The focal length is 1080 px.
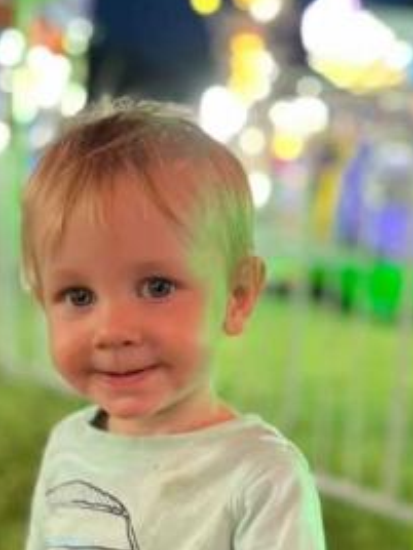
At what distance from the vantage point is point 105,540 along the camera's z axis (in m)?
1.14

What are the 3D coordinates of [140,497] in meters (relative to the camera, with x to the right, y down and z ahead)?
(-0.07, 0.24, 1.13)

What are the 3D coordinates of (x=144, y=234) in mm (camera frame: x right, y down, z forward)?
(-60, -38, 1051)

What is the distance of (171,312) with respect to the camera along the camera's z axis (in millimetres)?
1072

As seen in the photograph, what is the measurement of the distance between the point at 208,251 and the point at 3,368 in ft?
16.6

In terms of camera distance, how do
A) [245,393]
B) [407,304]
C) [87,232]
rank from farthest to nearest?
1. [245,393]
2. [407,304]
3. [87,232]

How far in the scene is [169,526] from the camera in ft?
3.63

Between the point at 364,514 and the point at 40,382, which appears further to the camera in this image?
the point at 40,382

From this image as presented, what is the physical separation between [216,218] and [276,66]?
56.0 feet

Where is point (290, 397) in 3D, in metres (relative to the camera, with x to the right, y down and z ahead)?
(0.32, 0.47, 4.14)

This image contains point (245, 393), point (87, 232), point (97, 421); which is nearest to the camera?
point (87, 232)

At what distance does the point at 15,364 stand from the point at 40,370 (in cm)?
26

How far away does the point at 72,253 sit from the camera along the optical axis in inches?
42.2

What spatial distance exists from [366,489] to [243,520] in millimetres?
2917

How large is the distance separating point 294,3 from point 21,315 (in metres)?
17.7

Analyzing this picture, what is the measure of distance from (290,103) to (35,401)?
212 cm

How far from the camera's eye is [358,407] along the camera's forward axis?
4.72 meters

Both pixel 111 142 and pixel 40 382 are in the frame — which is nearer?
pixel 111 142

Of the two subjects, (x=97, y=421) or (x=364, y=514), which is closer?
(x=97, y=421)

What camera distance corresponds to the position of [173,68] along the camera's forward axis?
42349 mm

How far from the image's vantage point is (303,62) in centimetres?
2671

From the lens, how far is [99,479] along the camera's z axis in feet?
3.86

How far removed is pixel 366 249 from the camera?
14.4 feet
